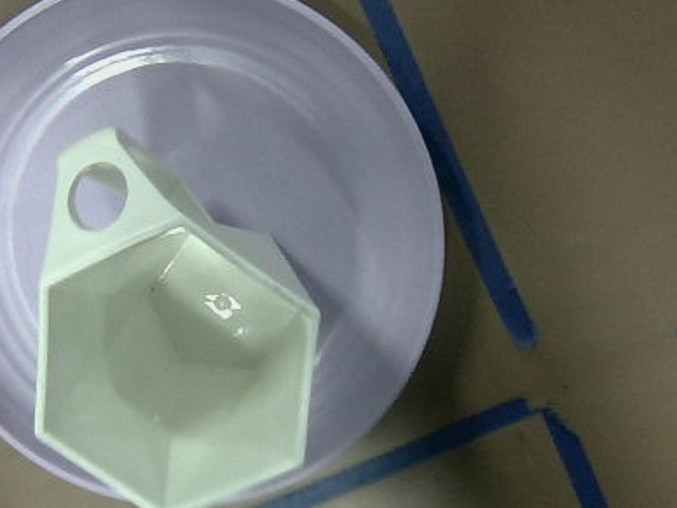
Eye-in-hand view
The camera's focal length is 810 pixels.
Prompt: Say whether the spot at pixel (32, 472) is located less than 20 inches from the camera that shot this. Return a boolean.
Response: True

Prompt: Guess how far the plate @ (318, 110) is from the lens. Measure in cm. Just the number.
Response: 30.3

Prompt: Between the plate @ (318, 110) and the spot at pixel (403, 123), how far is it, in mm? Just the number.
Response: 35

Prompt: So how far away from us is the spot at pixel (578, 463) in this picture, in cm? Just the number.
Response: 33.3

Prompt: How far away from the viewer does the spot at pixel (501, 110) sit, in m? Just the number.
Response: 0.314

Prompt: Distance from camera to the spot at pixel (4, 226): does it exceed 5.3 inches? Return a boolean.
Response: True

